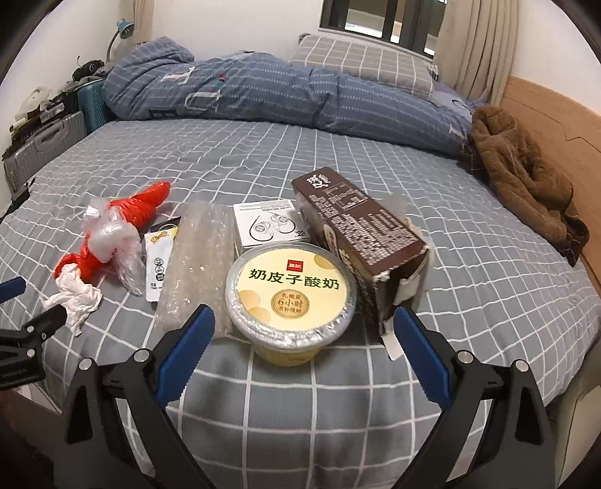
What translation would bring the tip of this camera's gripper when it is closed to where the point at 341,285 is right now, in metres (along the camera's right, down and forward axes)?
(0.023, -0.010, 0.024)

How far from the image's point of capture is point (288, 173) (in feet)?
1.371

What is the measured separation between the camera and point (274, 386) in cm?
14.8

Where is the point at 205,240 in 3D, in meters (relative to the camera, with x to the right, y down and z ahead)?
(-0.090, -0.004, 0.195)

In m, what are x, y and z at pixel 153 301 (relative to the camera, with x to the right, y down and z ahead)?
(-0.140, 0.051, 0.176)

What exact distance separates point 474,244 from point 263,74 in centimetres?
74.9

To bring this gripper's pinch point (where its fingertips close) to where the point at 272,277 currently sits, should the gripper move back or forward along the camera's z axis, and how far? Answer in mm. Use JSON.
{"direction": "forward", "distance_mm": 23}

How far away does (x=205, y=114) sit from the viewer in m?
0.683

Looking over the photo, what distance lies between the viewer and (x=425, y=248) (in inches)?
5.04

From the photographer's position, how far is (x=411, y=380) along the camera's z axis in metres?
0.166

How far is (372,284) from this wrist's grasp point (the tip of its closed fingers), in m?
0.040

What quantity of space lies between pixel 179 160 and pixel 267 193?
24.4 cm

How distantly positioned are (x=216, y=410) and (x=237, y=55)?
0.982m

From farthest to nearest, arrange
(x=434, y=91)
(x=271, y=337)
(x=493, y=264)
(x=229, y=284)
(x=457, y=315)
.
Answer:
(x=434, y=91)
(x=493, y=264)
(x=457, y=315)
(x=229, y=284)
(x=271, y=337)

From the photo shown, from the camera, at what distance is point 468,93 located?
84.5cm

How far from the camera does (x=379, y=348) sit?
0.186 metres

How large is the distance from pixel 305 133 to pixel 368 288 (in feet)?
2.130

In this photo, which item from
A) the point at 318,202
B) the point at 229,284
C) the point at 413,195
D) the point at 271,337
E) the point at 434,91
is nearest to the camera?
the point at 271,337

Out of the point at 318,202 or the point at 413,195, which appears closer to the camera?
the point at 318,202

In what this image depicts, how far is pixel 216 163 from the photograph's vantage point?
1.372 ft

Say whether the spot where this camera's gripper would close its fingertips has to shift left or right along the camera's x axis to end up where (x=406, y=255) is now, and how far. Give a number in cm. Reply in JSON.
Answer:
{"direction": "right", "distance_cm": 5.8}

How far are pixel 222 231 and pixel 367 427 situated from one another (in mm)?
215

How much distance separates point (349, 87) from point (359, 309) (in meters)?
0.716

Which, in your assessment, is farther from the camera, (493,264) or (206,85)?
(206,85)

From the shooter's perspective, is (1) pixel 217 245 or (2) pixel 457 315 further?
(2) pixel 457 315

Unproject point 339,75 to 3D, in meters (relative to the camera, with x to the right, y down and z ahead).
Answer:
(0.113, -0.572, 0.620)

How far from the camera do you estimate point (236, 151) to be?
481 millimetres
